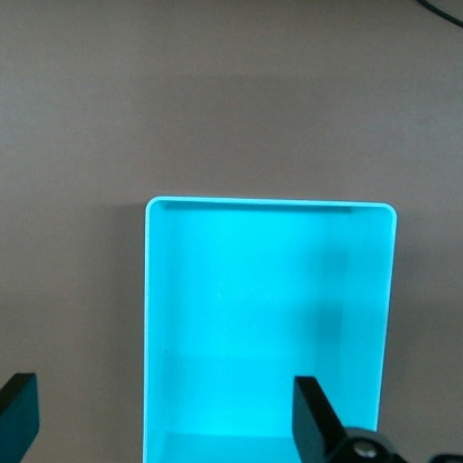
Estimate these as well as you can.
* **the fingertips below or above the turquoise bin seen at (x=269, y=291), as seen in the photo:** below
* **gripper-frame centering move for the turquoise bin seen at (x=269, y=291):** 10 centimetres to the right, 6 centimetres down
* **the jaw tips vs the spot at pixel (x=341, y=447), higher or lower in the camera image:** higher
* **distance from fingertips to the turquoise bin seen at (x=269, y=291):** 38 centimetres
